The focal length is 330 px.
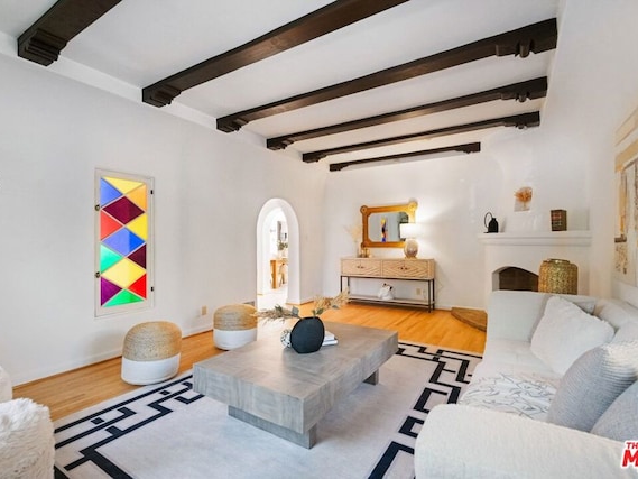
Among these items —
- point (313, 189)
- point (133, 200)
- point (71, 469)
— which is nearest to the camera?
point (71, 469)

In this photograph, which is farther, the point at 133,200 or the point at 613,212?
the point at 133,200

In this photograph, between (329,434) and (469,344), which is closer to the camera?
(329,434)

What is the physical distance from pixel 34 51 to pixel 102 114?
698mm

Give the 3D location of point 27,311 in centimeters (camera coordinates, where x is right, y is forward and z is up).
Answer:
(-241, 267, -59)

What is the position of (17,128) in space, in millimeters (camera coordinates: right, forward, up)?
(-2452, 2629, 903)

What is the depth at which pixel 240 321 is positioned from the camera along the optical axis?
3.39m

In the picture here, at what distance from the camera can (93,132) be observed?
3096 millimetres

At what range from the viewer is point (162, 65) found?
300cm

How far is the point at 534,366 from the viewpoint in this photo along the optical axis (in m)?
1.93

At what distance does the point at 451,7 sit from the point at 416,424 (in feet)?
9.07

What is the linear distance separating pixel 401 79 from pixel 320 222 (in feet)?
12.6

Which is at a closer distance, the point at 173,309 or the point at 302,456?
the point at 302,456

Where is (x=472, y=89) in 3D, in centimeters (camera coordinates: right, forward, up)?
(161, 344, 158)

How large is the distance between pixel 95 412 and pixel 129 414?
246mm

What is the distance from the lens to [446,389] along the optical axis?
8.22ft

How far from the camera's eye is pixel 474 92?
351cm

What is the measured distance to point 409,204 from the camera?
18.9 feet

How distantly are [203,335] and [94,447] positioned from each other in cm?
214

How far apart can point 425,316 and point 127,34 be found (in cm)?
487

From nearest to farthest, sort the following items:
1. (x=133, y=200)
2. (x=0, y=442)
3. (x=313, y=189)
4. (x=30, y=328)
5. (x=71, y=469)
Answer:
1. (x=0, y=442)
2. (x=71, y=469)
3. (x=30, y=328)
4. (x=133, y=200)
5. (x=313, y=189)

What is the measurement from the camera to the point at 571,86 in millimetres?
2885

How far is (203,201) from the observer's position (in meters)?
4.14
